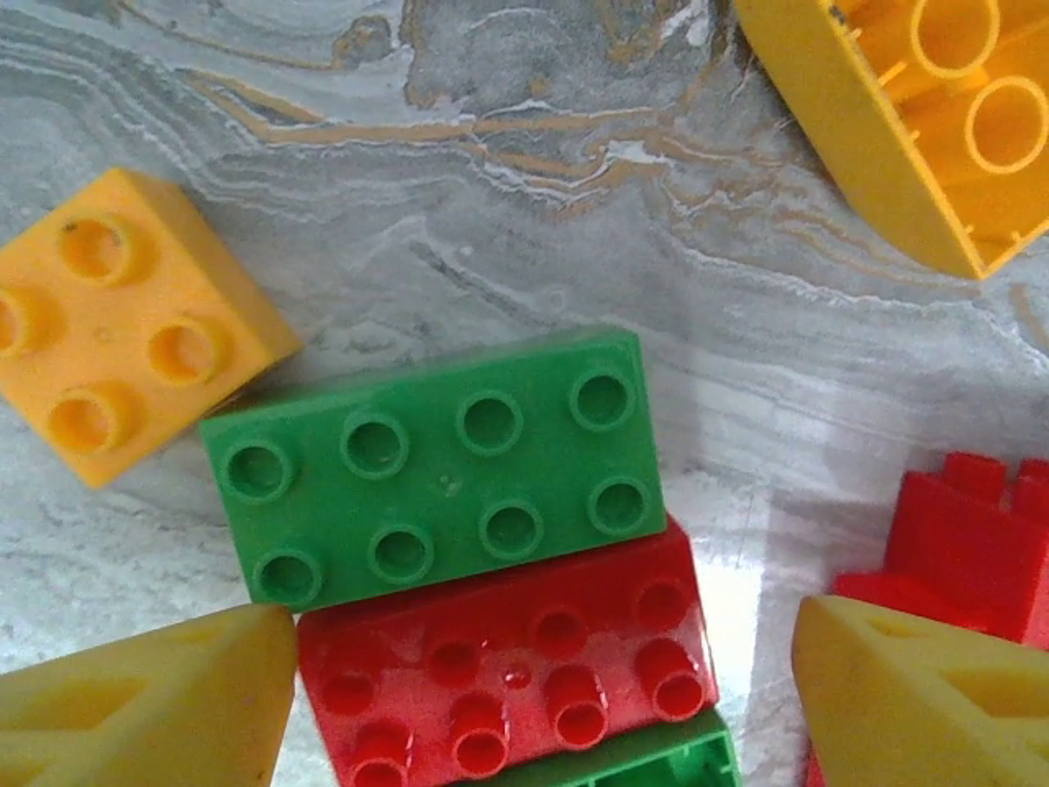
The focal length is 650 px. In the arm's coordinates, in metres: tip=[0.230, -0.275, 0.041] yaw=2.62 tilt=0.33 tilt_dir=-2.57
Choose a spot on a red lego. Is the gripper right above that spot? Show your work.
Red lego: at (464, 679)
Spot straight below the gripper: (535, 616)
Gap right in the picture ≈ -0.011 m
Gap up in the picture ≈ -0.010 m
Picture right, in the arm's axes = (cos(yaw), sin(yaw)) = (cos(2.62), sin(2.62)) = (-0.867, 0.498)
Picture up, in the arm's axes = (-sin(yaw), cos(yaw)) = (-0.498, -0.867)
Move = gap right × picture right + gap up × picture up = -0.011 × (-0.867, 0.498) + (-0.010) × (-0.498, -0.867) = (0.015, 0.003) m
Target = tip + move = (0.230, -0.275) + (0.015, 0.003) = (0.245, -0.272) m
Distance to move = √(0.015² + 0.003²) = 0.015 m
Lined up (within 0.02 m)? 0.015 < 0.02, so yes
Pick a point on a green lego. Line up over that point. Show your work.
Green lego: at (369, 484)
Spot straight below the gripper: (535, 616)
Gap right in the picture ≈ -0.023 m
Gap up in the picture ≈ 0.022 m
Picture right, in the arm's axes = (cos(yaw), sin(yaw)) = (cos(2.62), sin(2.62)) = (-0.867, 0.498)
Picture up, in the arm's axes = (-sin(yaw), cos(yaw)) = (-0.498, -0.867)
Move = gap right × picture right + gap up × picture up = -0.023 × (-0.867, 0.498) + 0.022 × (-0.498, -0.867) = (0.009, -0.031) m
Target = tip + move = (0.230, -0.275) + (0.009, -0.031) = (0.239, -0.306) m
Distance to move = √(0.009² + (-0.031)²) = 0.032 m
Lined up already (within 0.02 m)? 0.032 ≥ 0.02, so no
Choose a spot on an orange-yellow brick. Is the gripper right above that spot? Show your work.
Orange-yellow brick: at (136, 323)
Spot straight below the gripper: (535, 616)
Gap right in the picture ≈ -0.053 m
Gap up in the picture ≈ 0.046 m
Picture right, in the arm's axes = (cos(yaw), sin(yaw)) = (cos(2.62), sin(2.62)) = (-0.867, 0.498)
Picture up, in the arm's axes = (-sin(yaw), cos(yaw)) = (-0.498, -0.867)
Move = gap right × picture right + gap up × picture up = -0.053 × (-0.867, 0.498) + 0.046 × (-0.498, -0.867) = (0.023, -0.066) m
Target = tip + move = (0.230, -0.275) + (0.023, -0.066) = (0.253, -0.341) m
Distance to move = √(0.023² + (-0.066)²) = 0.070 m
Lined up (within 0.02 m)? 0.070 ≥ 0.02, so no
